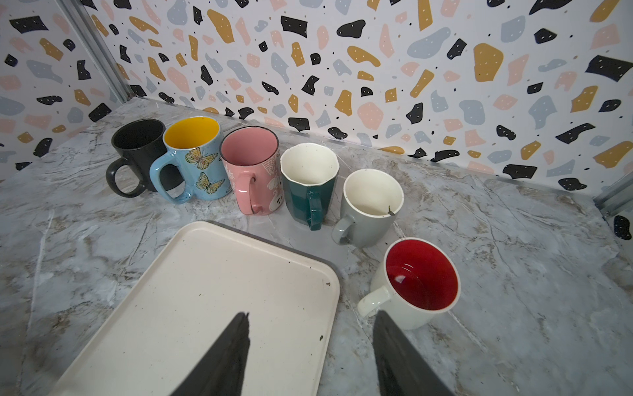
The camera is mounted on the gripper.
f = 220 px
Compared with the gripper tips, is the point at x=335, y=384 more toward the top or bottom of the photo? bottom
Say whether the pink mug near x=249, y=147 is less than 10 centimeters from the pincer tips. nope
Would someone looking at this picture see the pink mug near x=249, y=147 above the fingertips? yep
